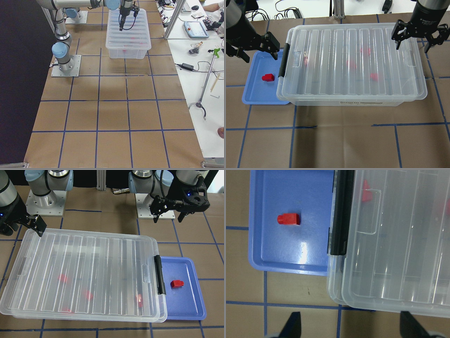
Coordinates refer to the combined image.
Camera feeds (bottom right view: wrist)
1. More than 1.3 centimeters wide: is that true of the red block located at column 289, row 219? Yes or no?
yes
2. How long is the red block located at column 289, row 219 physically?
6.3 centimeters
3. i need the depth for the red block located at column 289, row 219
45.7 centimeters
